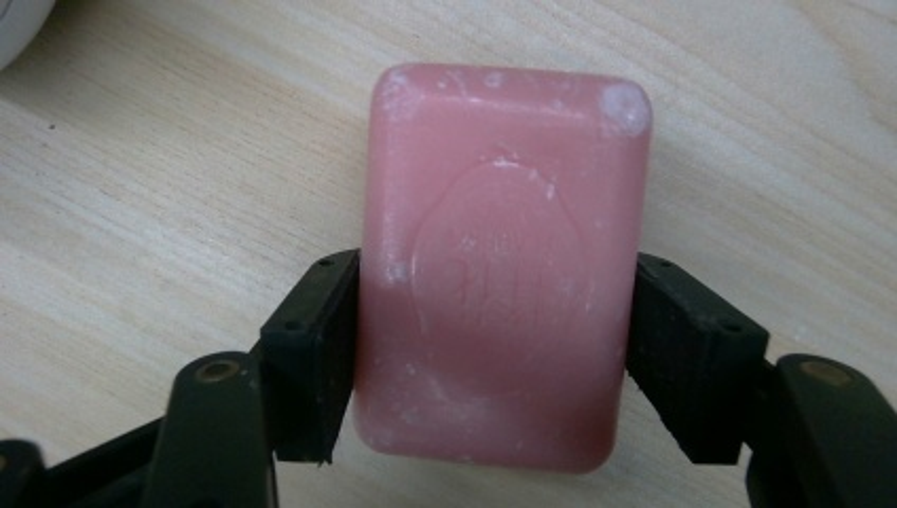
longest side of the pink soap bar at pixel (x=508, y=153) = 6.9cm
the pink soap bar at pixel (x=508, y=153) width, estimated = 4.8cm
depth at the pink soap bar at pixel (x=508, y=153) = 7.6cm
